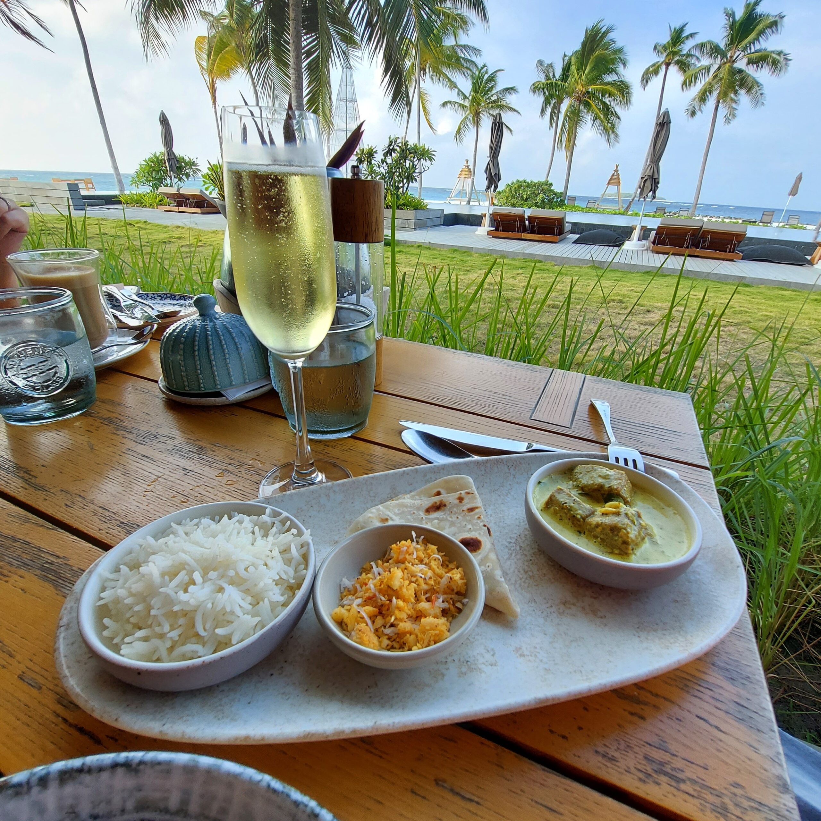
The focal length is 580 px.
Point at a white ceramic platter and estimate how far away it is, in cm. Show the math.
Location: (464, 680)
Opposite edges: (75, 699), (745, 581)
Size in pixels = √((745 - 75)² + (699 - 581)²) = 680 px
Actual size ≈ 32.3 cm
Depth = focal length × actual size / size in pixels = 580 × 32.3 / 680 = 27.6 cm
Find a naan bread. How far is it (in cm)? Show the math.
Location: (453, 522)
Opposite edges: (404, 494), (517, 606)
Size in pixels = √((517 - 404)² + (606 - 494)²) = 159 px
Actual size ≈ 9.7 cm
Depth = focal length × actual size / size in pixels = 580 × 9.7 / 159 = 35.4 cm
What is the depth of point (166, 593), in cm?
26.0
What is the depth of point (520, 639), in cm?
28.7
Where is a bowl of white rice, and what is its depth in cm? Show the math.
Location: (198, 595)
Opposite edges: (88, 644), (311, 543)
Size in pixels = √((311 - 88)² + (644 - 543)²) = 245 px
Actual size ≈ 11.3 cm
Depth = focal length × actual size / size in pixels = 580 × 11.3 / 245 = 26.8 cm
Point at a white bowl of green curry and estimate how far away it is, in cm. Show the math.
Location: (612, 523)
Opposite edges: (526, 492), (697, 554)
Size in pixels = √((697 - 526)² + (554 - 492)²) = 182 px
Actual size ≈ 10.8 cm
Depth = focal length × actual size / size in pixels = 580 × 10.8 / 182 = 34.4 cm
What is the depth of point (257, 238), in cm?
35.2
